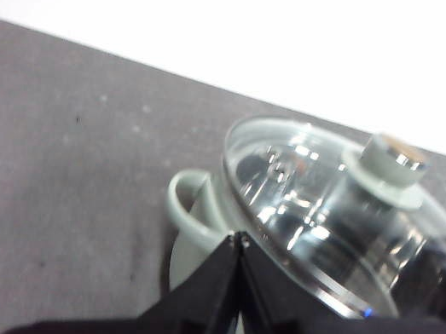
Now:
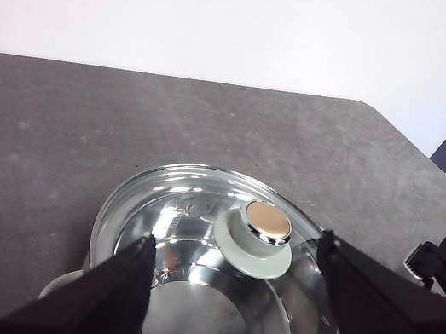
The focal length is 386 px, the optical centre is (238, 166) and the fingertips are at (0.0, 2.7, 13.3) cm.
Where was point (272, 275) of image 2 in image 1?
[406, 205]
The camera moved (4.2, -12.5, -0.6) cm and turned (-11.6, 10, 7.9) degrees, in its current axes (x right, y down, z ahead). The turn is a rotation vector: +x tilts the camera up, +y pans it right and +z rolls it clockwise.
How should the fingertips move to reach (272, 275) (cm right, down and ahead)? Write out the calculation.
Match in image 1: (406, 205)
Lens distortion: small
With the camera's turn undone = (406, 205) rotated by (11.6, -10, -7.9) degrees = (330, 109)
Shift in y = 109 - 275 = -166 px
Pixels from centre = 109 - 166 = -57 px
Depth = (focal length * move down - pixels from centre * move ahead) / shift = (386 * (-12.5) - (-57) * (-0.6)) / (-166) = (-4825 - 34.2) / (-166) = -4859.2 / (-166) = 29.3 cm
Right of the camera = (x - centre x) * depth / focal length = (272 - 238) * 29.3 / 386 = 2.6 cm
Down from the camera = (y - centre y) * depth / focal length = (275 - 166) * 29.3 / 386 = 8.3 cm
Offset = (right, down, depth) - fingertips = (2.6, 8.3, 29.3) - (0.0, 2.7, 13.3) = (2.6, 5.6, 16.0) cm
Is that point where the fingertips would close? no
